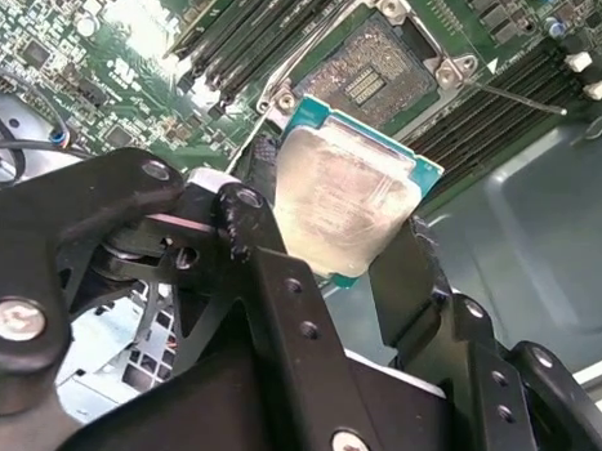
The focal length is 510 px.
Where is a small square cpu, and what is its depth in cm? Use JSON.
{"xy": [342, 193], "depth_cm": 14.3}
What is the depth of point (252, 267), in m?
0.089
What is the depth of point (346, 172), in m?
0.140
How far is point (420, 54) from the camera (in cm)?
25.9
